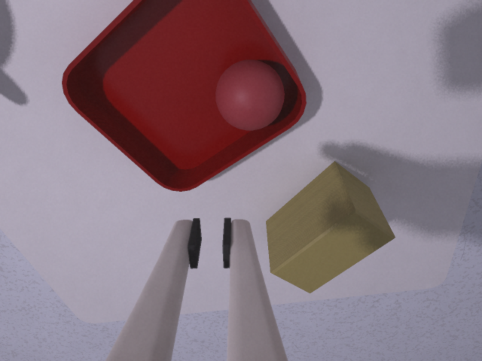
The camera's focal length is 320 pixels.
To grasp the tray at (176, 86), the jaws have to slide left.
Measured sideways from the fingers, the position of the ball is 1.5 centimetres right.
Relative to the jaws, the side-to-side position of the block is 6.9 centimetres right.
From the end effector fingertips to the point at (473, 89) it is 22.0 centimetres.
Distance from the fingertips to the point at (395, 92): 18.1 centimetres.
